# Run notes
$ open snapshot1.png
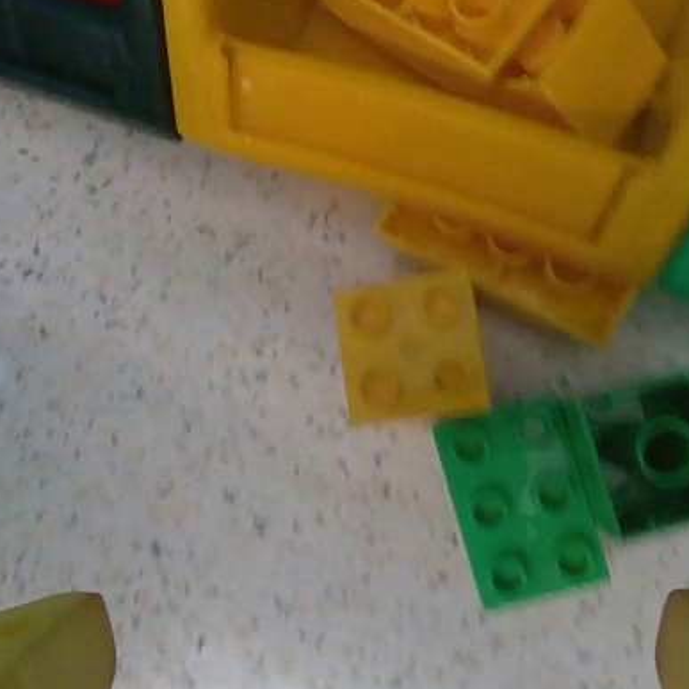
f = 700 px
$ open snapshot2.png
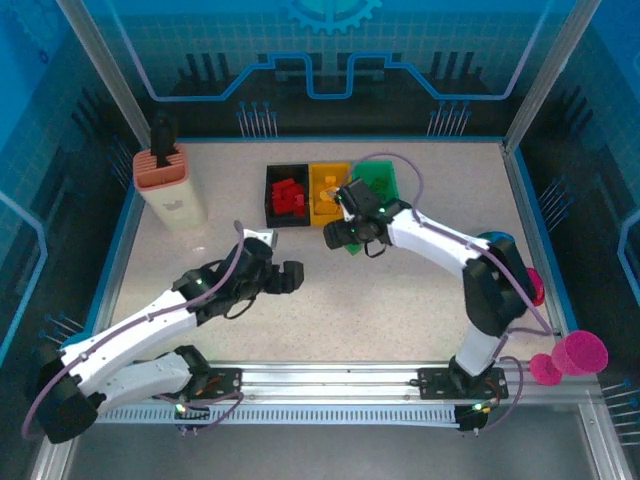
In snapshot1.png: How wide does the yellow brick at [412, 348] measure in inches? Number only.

1.2

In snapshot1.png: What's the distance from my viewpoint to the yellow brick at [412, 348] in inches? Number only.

6.1

